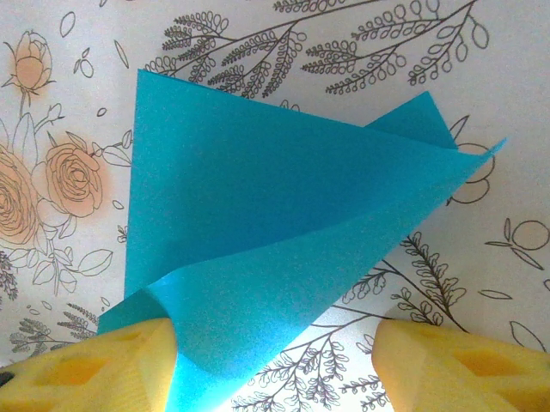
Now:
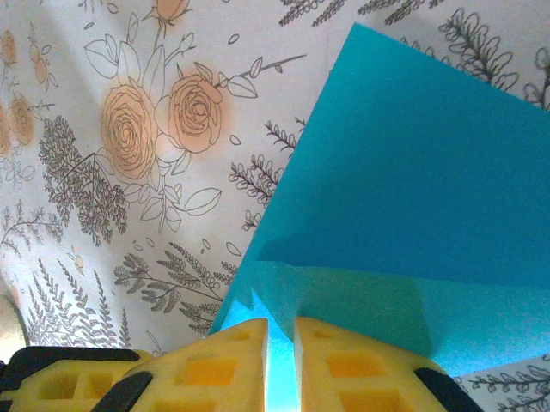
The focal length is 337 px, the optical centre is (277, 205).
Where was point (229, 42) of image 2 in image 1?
[97, 115]
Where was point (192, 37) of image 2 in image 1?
[60, 107]
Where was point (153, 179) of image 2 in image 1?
[40, 244]
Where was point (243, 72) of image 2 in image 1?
[116, 143]
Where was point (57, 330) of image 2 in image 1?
out of view
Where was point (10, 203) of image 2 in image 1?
out of view
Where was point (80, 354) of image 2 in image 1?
moved
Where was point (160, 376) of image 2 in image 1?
on the gripper
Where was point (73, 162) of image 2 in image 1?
out of view
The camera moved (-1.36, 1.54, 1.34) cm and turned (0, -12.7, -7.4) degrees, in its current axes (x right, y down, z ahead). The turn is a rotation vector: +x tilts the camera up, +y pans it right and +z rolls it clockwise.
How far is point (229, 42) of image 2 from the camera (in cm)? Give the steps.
In image 1: (97, 115)
Lens distortion: small
With the camera's turn undone = (97, 115) rotated by (0, 12.7, 7.4) degrees = (196, 106)
Shift in y = 106 - 42 = 64 px
Pixels from centre = 106 - 205 = -99 px
Depth = (focal length × move down - pixels from centre × move ahead) / shift = (337 × 1.54 - (-99) × 1.34) / 64 = (518.98 - (-132.66)) / 64 = 651.64 / 64 = 10.2 cm
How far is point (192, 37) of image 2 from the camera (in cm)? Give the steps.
In image 1: (60, 107)
Lens distortion: small
With the camera's turn undone = (60, 107) rotated by (0, 12.7, 7.4) degrees = (166, 97)
Shift in y = 97 - 37 = 60 px
Pixels from centre = 97 - 205 = -108 px
Depth = (focal length × move down - pixels from centre × move ahead) / shift = (337 × 1.54 - (-108) × 1.34) / 60 = (518.98 - (-144.72)) / 60 = 663.7 / 60 = 11.1 cm
